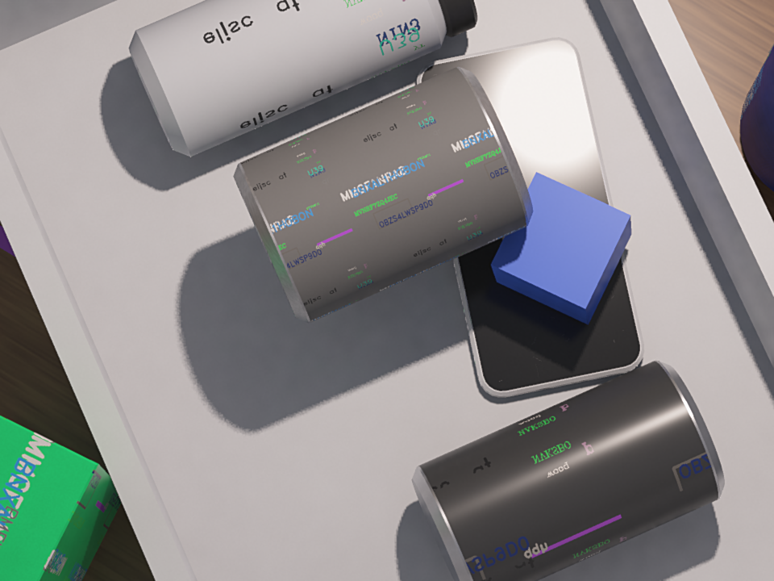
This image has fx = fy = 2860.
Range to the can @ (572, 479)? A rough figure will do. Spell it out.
one hundred twenty-one centimetres

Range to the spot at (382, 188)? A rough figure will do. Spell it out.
one hundred eighteen centimetres

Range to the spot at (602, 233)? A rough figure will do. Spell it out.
one hundred twenty-three centimetres

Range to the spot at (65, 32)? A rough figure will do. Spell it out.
one hundred thirty-one centimetres

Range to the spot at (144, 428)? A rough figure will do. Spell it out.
one hundred twenty-eight centimetres

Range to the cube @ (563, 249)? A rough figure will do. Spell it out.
one hundred twenty-three centimetres

